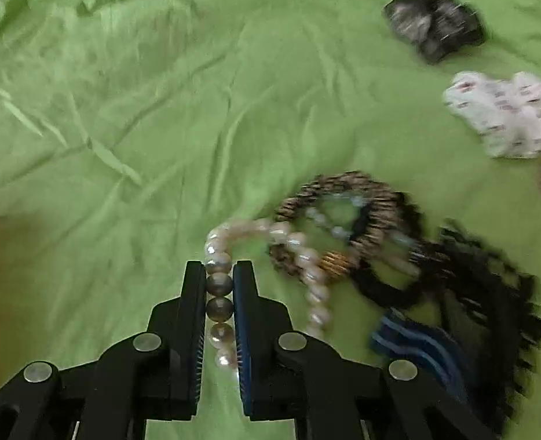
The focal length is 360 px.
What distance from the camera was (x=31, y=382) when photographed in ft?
0.190

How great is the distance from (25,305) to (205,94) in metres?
0.170

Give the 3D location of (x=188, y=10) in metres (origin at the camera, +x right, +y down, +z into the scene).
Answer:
(-0.067, -0.182, 0.267)

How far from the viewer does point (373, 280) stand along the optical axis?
0.503ft

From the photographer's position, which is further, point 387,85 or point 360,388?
point 387,85

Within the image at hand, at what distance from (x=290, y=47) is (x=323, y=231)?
0.165 metres

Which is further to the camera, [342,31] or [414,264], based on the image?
[342,31]

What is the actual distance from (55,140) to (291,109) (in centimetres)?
15.5

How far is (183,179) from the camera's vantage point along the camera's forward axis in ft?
0.611

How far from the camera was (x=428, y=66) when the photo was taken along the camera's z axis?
26.8 cm

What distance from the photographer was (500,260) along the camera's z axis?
13.7cm

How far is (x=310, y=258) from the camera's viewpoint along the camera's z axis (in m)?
0.158

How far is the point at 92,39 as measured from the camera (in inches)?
10.01

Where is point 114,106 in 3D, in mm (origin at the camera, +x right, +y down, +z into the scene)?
(-103, -74, 213)

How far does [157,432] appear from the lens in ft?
0.394

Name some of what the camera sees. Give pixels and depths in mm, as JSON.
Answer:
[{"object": "green sheet", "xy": [136, 54], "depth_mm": 241}]

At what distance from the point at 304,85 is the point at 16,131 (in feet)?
0.683

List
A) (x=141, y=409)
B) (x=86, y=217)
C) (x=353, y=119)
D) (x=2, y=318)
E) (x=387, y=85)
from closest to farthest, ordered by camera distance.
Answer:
1. (x=141, y=409)
2. (x=2, y=318)
3. (x=86, y=217)
4. (x=353, y=119)
5. (x=387, y=85)
